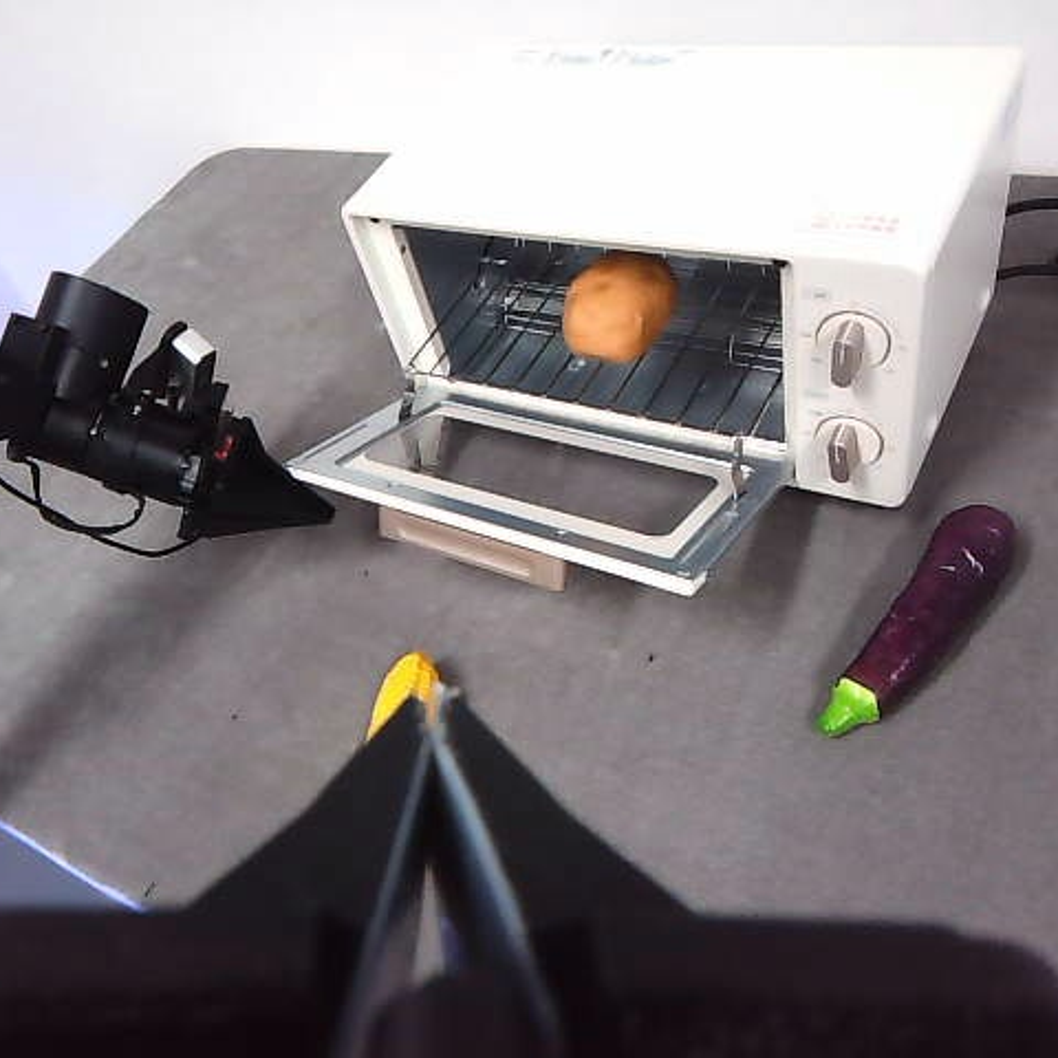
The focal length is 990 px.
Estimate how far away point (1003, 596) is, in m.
0.57
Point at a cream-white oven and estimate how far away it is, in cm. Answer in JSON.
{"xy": [710, 131], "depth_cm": 58.7}
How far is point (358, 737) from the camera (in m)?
0.62
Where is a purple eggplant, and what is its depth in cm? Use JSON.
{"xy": [926, 613], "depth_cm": 54.0}
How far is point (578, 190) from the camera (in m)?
0.58
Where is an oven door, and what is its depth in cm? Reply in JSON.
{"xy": [534, 474], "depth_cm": 72.9}
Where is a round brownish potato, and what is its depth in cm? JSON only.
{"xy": [618, 305], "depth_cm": 60.7}
